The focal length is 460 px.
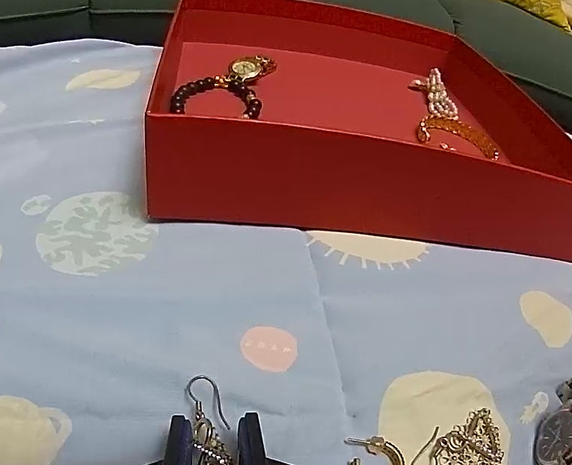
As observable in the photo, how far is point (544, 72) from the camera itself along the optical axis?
2.877 ft

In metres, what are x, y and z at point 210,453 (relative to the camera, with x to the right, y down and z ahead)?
(-0.020, 0.060, 0.116)

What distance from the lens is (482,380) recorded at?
0.522ft

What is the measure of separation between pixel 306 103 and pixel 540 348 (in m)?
0.204

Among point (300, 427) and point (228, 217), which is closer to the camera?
point (300, 427)

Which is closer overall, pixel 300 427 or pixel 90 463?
pixel 90 463

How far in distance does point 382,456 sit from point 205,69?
279mm

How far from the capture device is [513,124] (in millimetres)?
303

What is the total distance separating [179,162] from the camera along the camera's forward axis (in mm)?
170

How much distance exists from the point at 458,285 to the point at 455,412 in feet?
0.212

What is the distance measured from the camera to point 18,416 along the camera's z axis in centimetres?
11.4

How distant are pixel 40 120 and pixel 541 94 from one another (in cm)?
100.2

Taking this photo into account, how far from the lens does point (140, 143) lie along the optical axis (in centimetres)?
23.4

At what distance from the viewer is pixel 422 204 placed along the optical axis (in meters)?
0.196

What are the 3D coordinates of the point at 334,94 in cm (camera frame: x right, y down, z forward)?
(3.6, -9.9, 32.3)

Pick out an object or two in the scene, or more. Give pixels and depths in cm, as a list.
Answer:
- teal sofa (67, 1): 72.2 cm
- red box (366, 189): 18.8 cm
- pale blue tablecloth (67, 338): 13.9 cm

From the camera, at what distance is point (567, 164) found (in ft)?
0.816

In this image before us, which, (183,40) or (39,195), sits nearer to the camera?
(39,195)
